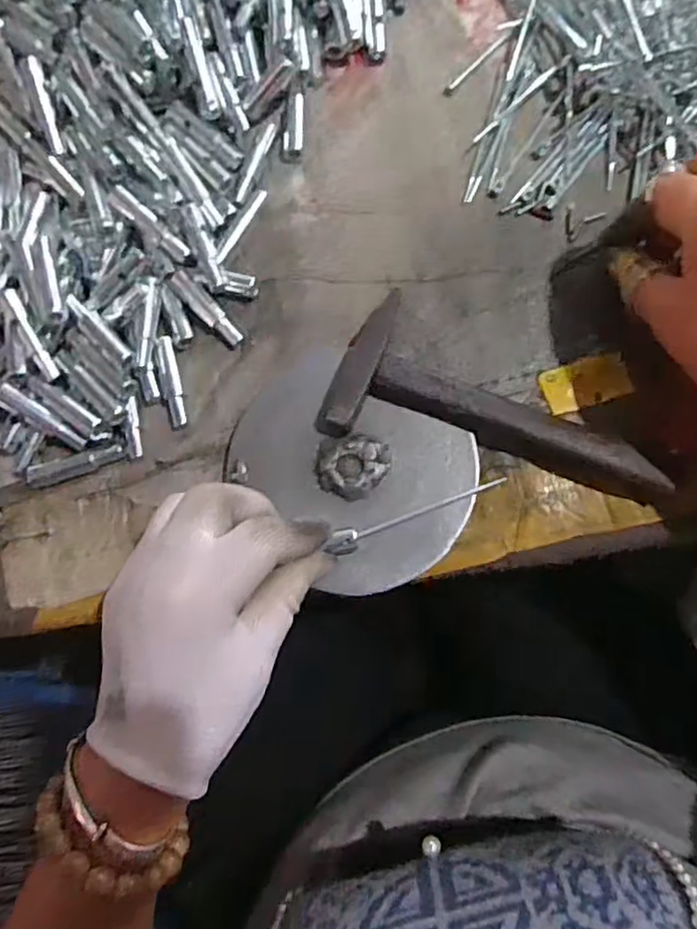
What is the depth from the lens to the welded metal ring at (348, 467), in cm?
33.5
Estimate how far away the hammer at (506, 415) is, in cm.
33.6
